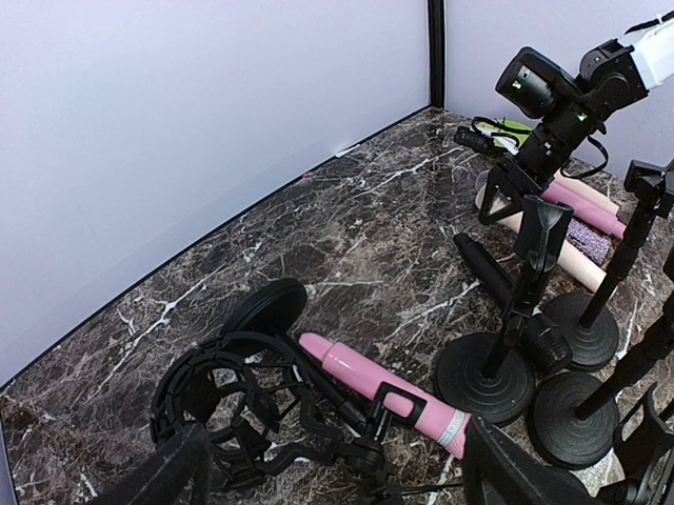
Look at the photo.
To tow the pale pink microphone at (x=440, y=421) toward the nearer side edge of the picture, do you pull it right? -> yes
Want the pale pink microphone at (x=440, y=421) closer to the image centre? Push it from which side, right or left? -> right
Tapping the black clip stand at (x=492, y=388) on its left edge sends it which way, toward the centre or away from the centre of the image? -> away from the centre
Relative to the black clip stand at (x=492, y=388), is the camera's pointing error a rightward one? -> no
